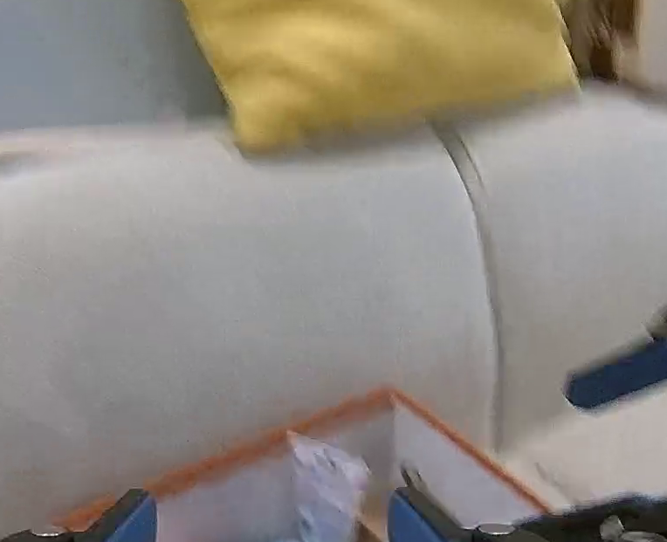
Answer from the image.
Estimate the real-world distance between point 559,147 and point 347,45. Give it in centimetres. About 23.6 centimetres.
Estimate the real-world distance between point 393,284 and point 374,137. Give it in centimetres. About 11.5 centimetres.
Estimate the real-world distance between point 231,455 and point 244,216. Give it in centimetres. About 15.6 centimetres.
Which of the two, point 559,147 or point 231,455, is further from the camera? Point 559,147.
